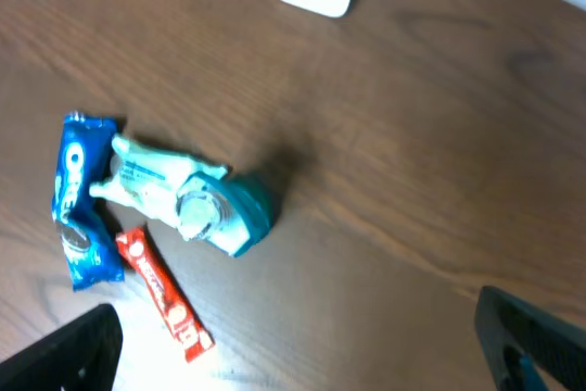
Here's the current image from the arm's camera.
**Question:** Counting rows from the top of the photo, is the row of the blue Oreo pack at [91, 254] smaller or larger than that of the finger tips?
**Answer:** Smaller.

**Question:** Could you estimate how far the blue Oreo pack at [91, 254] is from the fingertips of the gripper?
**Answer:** 34.2 cm.

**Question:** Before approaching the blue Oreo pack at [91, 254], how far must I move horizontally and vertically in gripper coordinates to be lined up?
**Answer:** 20.7 cm left, 13.9 cm down.

